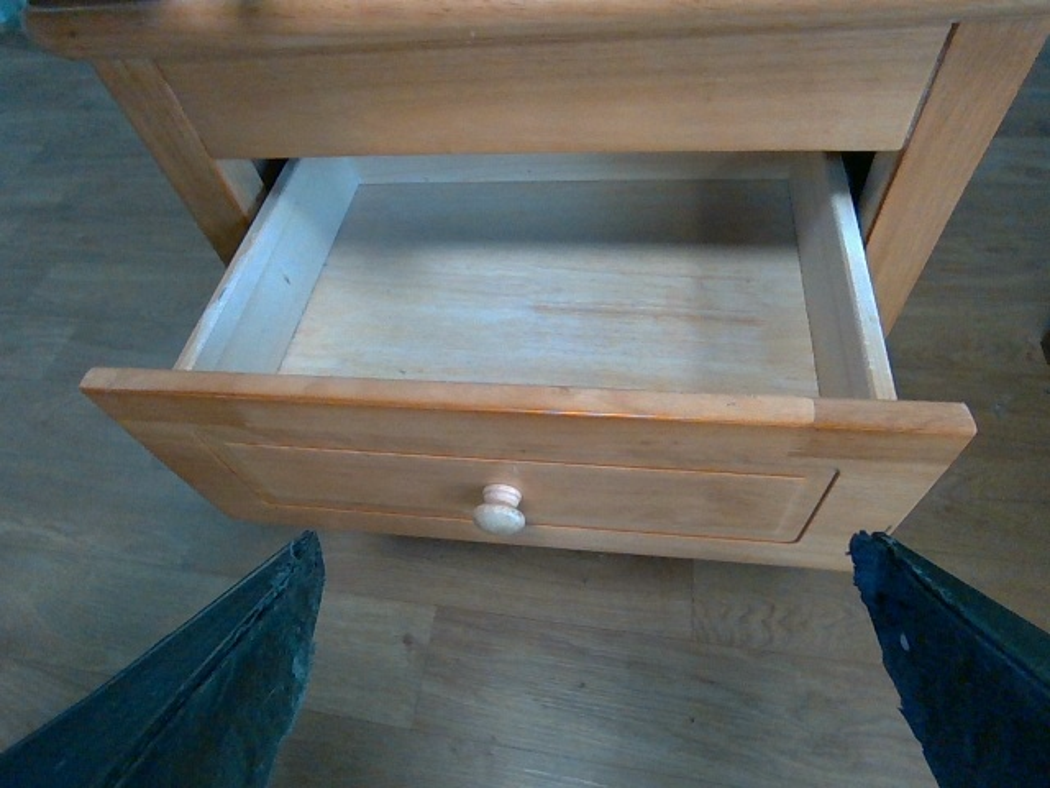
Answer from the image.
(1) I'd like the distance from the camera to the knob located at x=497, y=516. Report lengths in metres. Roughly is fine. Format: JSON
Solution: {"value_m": 0.30}
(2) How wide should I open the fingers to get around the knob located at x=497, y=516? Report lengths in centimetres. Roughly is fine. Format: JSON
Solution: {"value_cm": 2}
